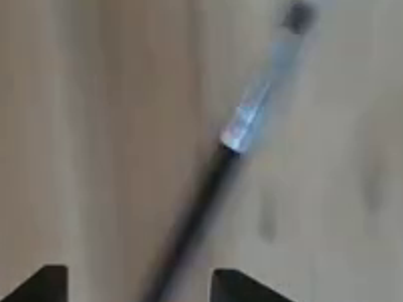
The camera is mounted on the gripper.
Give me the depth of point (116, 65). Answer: 15.8 cm
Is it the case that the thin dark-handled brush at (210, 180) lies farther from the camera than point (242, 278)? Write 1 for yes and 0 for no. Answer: 1
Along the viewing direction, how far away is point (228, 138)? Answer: 16.7 cm
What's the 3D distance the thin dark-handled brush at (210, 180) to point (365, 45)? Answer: 4.8 cm
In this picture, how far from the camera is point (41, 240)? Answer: 17.4 cm
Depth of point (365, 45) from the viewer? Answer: 16.2 cm
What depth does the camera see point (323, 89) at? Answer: 16.5 cm
